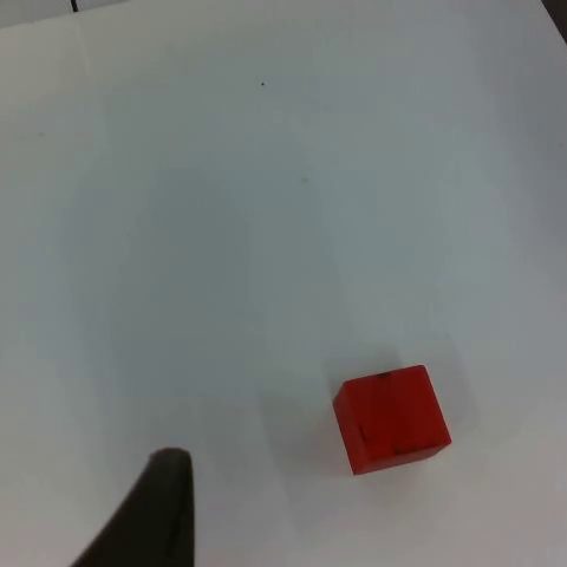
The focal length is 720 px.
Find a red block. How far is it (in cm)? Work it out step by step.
Pixel: (389, 416)
Opposite edges: (342, 432), (437, 404)
Apparent size = sqrt((437 - 342)^2 + (432 - 404)^2) = 99 px
Physical size ≈ 6.0 cm
Depth = focal length * physical size / apparent size = 720 * 6.0 / 99 = 43.6 cm
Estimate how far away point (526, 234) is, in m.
0.515
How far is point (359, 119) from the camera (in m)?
0.556
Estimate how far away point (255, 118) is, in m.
0.558
